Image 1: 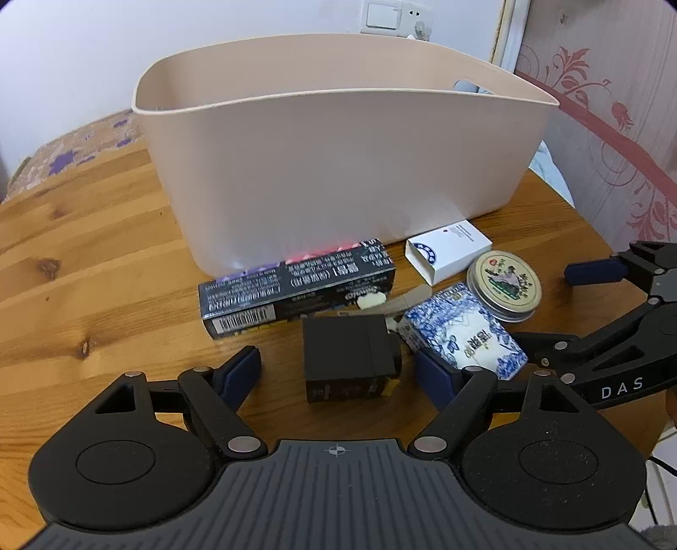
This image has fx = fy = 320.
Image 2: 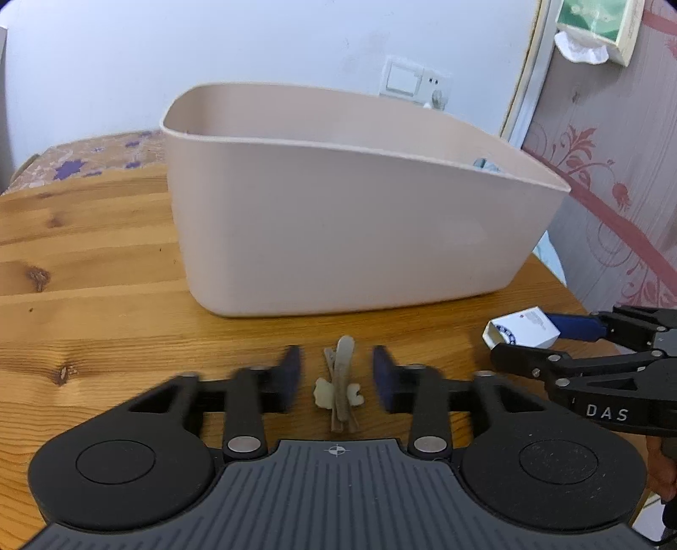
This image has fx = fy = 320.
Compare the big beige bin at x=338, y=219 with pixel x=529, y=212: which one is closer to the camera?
big beige bin at x=338, y=219
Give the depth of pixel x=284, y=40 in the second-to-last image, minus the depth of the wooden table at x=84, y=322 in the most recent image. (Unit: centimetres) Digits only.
7.5
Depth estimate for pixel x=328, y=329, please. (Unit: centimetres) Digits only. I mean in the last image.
20.2
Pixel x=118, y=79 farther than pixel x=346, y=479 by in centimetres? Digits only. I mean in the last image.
32.1
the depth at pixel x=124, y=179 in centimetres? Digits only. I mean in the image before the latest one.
27.0
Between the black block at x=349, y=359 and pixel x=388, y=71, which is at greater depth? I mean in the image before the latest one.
pixel x=388, y=71
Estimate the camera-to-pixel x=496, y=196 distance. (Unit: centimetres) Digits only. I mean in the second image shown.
15.2
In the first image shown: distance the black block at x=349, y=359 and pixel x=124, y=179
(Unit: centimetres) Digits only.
30.6
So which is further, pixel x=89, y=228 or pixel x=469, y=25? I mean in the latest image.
pixel x=469, y=25
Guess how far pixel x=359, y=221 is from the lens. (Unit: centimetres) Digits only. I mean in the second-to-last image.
17.7
